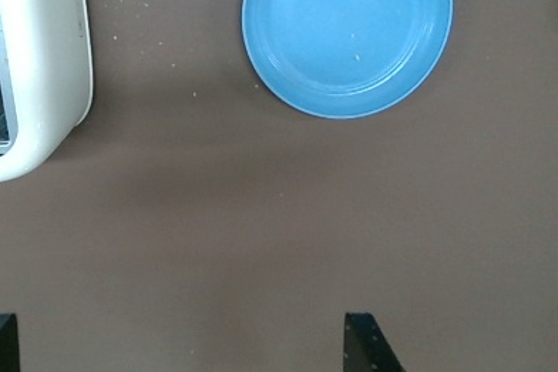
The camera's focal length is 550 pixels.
1. Forward distance along the gripper's axis, fingertips to the blue plate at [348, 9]?
38.2cm
2. How far should you strafe to line up with the blue plate?
13.5cm right
3. Where is the blue plate vertically relative to where my hand is pointing, in the wrist camera image?
13.2cm up
